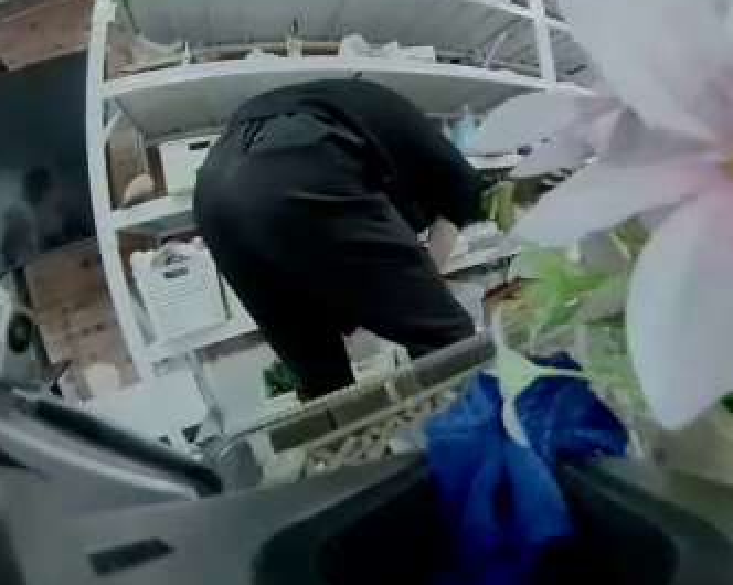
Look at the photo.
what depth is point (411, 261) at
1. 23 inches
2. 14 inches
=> 1
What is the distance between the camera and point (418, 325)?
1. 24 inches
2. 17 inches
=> 1
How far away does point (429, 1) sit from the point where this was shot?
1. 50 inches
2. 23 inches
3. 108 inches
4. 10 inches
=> 1
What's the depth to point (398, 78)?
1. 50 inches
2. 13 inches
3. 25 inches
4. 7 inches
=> 1
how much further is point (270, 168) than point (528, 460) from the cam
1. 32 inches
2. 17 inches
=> 2
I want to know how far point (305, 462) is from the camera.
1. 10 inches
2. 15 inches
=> 1
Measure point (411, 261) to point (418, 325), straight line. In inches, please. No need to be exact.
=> 5 inches
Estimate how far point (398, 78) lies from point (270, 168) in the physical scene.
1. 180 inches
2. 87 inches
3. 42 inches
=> 3
